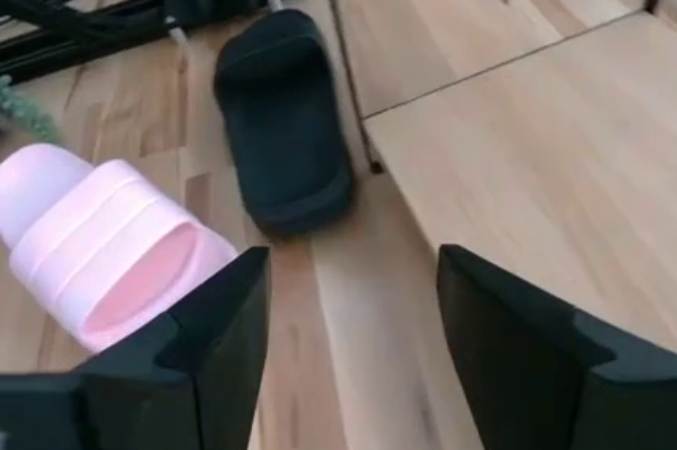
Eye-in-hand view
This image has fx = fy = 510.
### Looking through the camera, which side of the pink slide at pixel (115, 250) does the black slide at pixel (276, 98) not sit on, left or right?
Left.

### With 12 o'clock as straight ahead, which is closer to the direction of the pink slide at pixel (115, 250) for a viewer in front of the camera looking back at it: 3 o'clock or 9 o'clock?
3 o'clock.

